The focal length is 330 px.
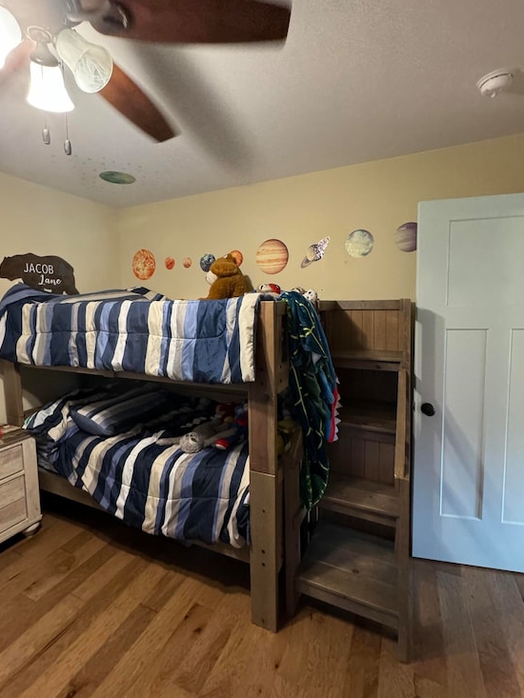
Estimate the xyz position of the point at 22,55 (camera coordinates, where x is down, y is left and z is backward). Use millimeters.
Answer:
(-998, 815, -1046)

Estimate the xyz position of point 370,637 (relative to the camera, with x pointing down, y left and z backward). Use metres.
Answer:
(1.24, -0.46, -1.49)

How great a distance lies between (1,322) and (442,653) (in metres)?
2.83

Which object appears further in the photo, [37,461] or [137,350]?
[37,461]

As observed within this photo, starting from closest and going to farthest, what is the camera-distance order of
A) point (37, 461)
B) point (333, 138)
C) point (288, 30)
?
1. point (288, 30)
2. point (333, 138)
3. point (37, 461)

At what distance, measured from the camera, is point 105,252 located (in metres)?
2.78

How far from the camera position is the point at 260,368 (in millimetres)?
1360

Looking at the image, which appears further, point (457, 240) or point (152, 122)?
point (457, 240)

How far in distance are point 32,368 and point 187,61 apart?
7.25 ft

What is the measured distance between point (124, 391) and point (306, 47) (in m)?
2.39

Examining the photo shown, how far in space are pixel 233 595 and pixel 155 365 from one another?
1214mm

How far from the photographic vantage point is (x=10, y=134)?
1.62 m

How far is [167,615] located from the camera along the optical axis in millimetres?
1571

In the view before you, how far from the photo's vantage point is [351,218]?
2.05 m

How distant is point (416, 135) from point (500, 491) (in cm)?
195

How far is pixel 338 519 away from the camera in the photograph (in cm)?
216

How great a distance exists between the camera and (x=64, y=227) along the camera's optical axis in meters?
2.47

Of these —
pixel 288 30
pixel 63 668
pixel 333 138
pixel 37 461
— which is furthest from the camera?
pixel 37 461

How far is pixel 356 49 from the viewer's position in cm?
110

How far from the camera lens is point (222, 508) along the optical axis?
1.55 m

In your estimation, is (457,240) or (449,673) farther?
(457,240)

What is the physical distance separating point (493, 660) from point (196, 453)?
4.89ft

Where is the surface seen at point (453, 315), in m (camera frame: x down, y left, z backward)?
(-0.19, -1.03, -1.78)
